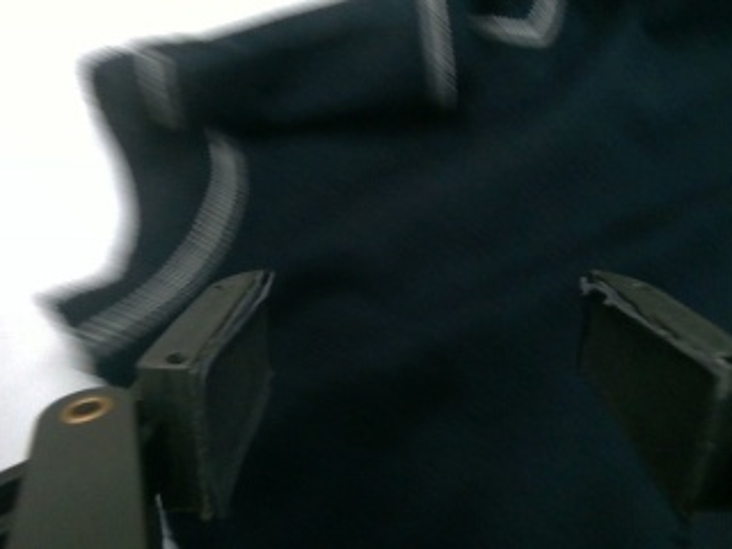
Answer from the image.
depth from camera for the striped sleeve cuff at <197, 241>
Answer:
The camera is 18.4 cm from the striped sleeve cuff at <197, 241>.
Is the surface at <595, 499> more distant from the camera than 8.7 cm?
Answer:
yep
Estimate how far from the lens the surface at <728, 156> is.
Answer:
21.6 cm or so.
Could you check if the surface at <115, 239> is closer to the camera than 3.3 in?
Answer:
nope
